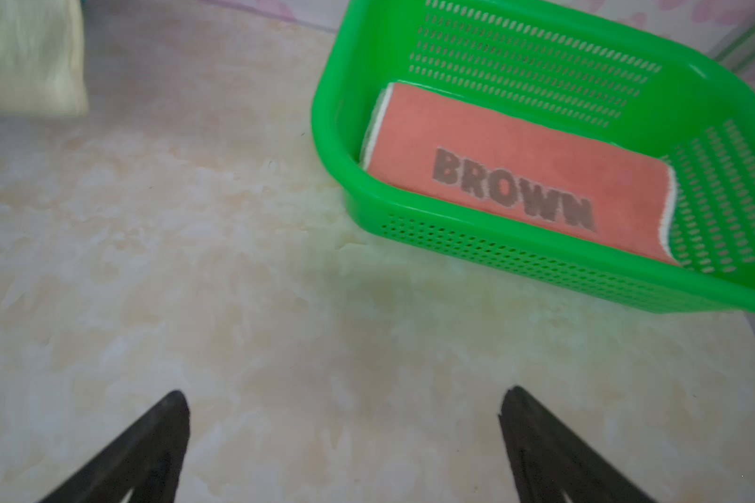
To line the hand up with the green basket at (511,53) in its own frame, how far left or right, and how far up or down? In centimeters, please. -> To center the green basket at (511,53) on the tool axis, the gripper moves 18.0 cm right and 9.0 cm up.
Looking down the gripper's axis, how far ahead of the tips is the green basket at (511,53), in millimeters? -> In the pointing direction, the distance still to close between the jaws and the green basket at (511,53) is 310 mm.
